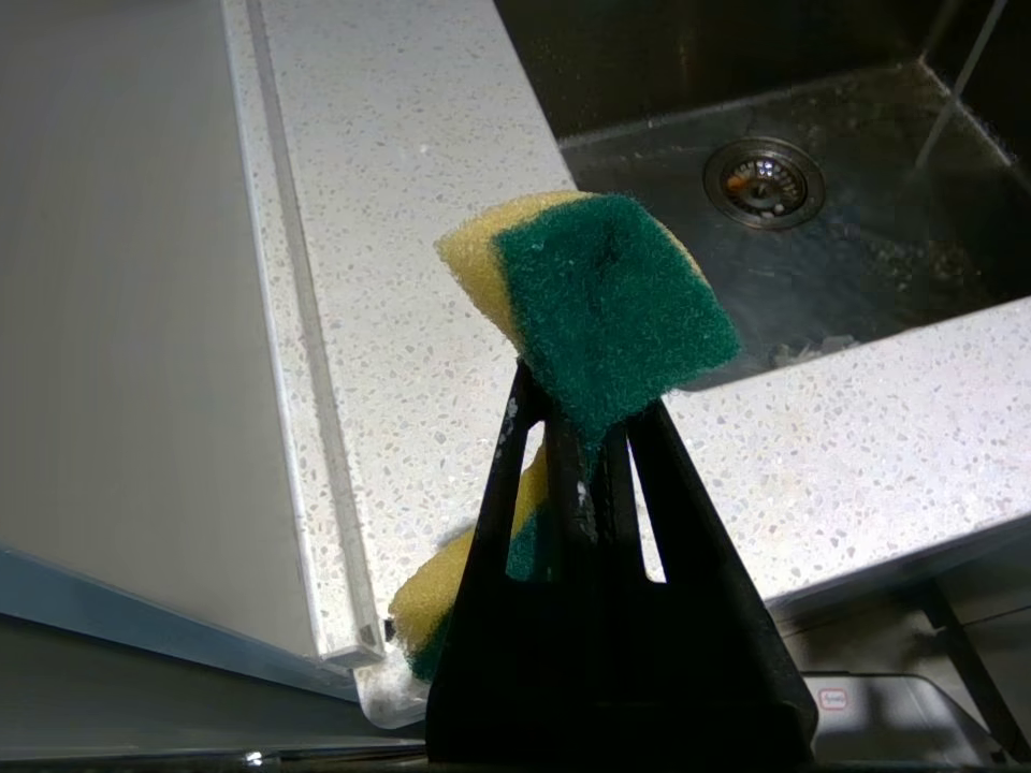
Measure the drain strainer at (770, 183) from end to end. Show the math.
True span ≈ 11.3 cm
Opposite edges: (705, 183), (823, 183)
Apparent span = 823 − 705 = 118 px
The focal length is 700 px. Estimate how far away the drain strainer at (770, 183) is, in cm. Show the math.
Distance = focal length × true span / apparent span = 700 × 11.3 / 118 = 67.0 cm
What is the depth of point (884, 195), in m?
0.657
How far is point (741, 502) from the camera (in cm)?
30.3
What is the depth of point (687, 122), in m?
0.703
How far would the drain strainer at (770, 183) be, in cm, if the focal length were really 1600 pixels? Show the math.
Distance = focal length × true span / apparent span = 1600 × 11.3 / 118 = 153.2 cm
